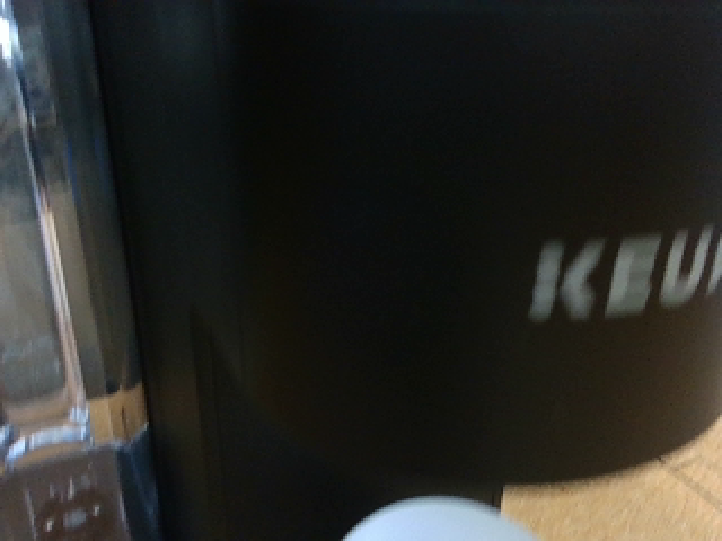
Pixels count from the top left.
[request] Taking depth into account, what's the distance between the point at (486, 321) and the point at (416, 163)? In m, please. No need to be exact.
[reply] roughly 0.03 m
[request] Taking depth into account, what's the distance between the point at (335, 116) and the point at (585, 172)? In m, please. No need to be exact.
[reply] roughly 0.04 m
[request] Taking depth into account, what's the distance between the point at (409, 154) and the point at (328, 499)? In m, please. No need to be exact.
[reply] roughly 0.17 m
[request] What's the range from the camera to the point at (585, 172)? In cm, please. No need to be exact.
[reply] roughly 10 cm
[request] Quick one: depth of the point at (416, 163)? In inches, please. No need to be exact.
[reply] roughly 4 in
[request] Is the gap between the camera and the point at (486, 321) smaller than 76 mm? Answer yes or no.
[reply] no
